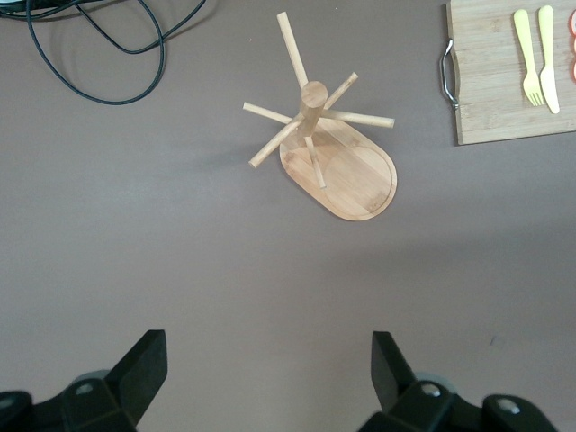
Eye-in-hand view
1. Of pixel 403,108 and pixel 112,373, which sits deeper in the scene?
pixel 403,108
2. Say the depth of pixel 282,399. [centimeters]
64.4 centimetres
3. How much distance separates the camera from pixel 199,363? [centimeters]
63.8 centimetres
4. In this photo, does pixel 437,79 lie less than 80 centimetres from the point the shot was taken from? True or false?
true
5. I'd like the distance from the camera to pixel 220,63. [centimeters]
59.5 centimetres
